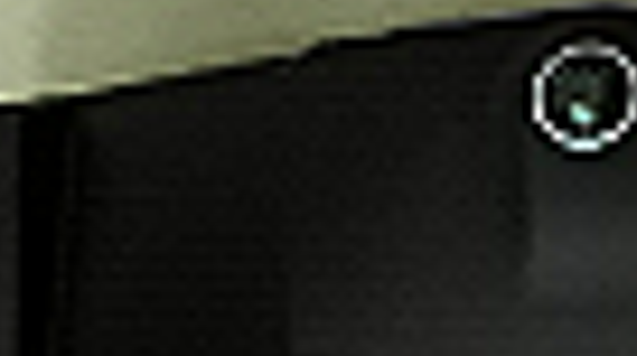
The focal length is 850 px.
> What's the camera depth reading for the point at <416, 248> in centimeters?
44.7
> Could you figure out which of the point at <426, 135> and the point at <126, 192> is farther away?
point at <126, 192>
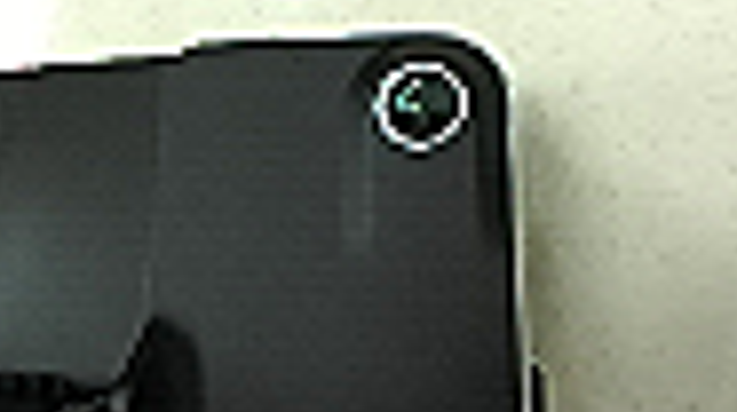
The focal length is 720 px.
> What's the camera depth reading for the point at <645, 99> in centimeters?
71.9
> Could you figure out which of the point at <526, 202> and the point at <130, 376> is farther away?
point at <526, 202>
